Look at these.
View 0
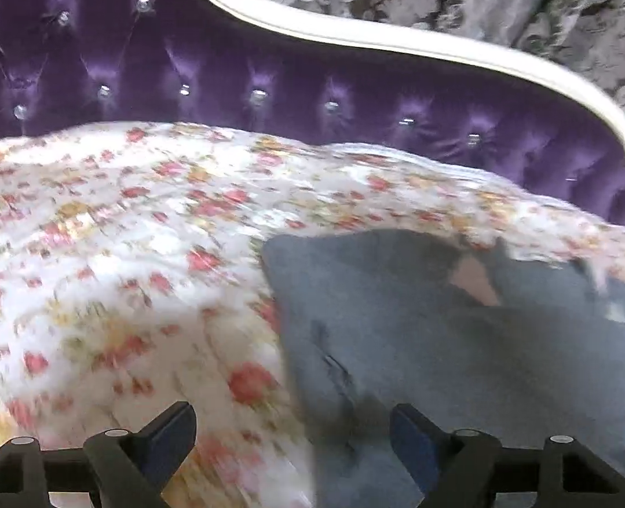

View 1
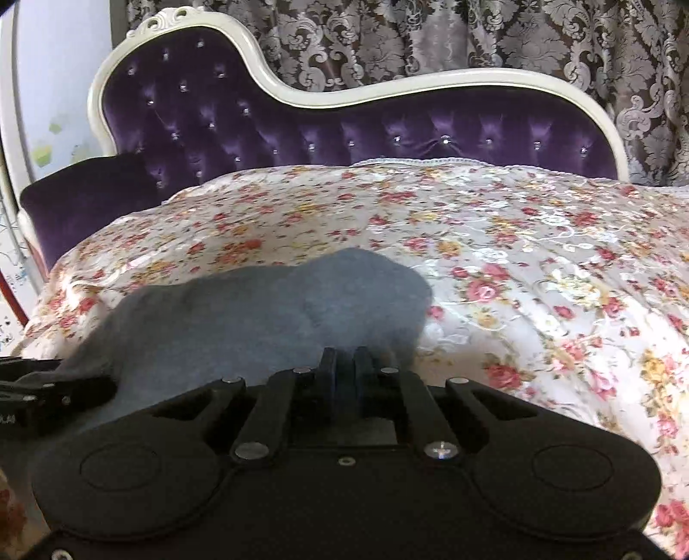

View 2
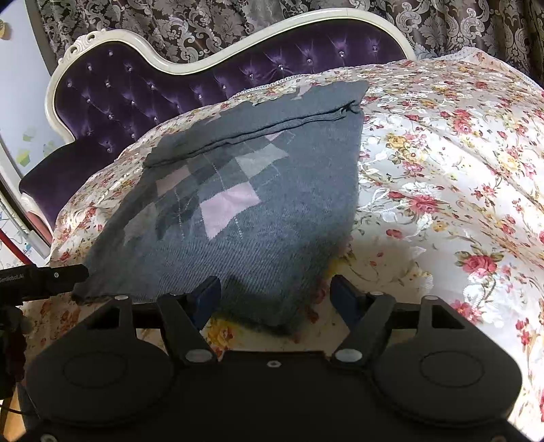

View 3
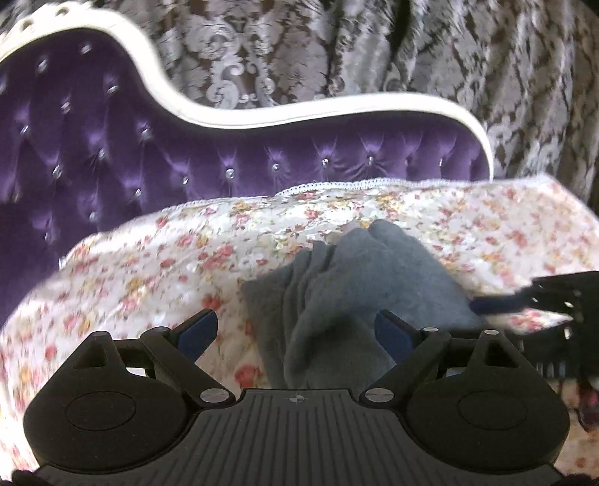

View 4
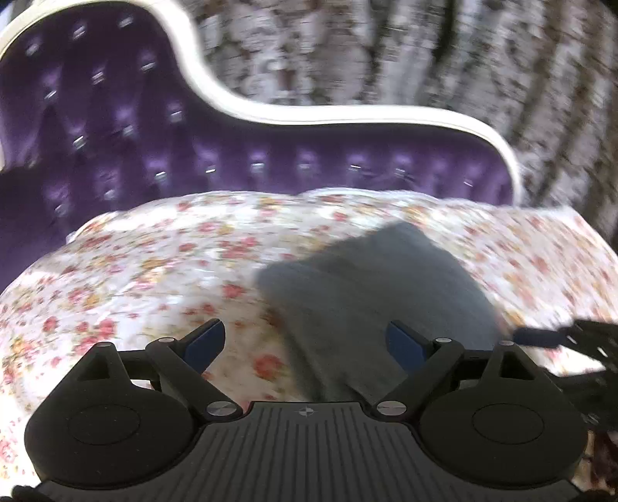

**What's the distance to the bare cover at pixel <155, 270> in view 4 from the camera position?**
30.7cm

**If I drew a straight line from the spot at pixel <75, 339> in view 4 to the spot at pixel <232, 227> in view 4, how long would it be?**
25.9cm

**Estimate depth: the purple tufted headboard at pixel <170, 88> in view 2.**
72.7cm

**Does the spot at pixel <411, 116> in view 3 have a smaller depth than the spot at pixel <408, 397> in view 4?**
no

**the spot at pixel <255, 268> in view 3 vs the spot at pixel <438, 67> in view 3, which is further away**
the spot at pixel <438, 67> in view 3

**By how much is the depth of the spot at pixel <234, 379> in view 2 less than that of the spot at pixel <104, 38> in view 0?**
37.1cm

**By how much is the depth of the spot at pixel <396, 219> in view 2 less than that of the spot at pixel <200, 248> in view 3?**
20.3cm

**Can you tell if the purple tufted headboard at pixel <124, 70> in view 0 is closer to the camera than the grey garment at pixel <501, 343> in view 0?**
no

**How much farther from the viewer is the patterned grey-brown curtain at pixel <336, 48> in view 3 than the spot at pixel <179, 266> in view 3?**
9.4cm

